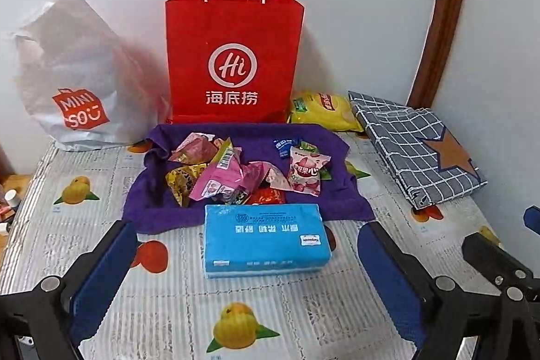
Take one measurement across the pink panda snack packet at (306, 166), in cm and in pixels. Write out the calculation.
Physical span ≈ 7.0 cm
Opposite edges: (300, 192), (311, 151)
Span in pixels = √((311 - 300)² + (192 - 151)²) = 42 px
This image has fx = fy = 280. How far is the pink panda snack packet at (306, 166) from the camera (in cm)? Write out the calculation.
Depth = focal length × physical span / span in pixels = 280 × 7.0 / 42 = 46.7 cm
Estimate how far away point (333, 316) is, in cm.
29.8
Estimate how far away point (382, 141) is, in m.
0.522
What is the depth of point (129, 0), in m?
0.476
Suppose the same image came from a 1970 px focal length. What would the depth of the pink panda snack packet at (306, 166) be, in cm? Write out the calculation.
Depth = focal length × physical span / span in pixels = 1970 × 7.0 / 42 = 328.3 cm
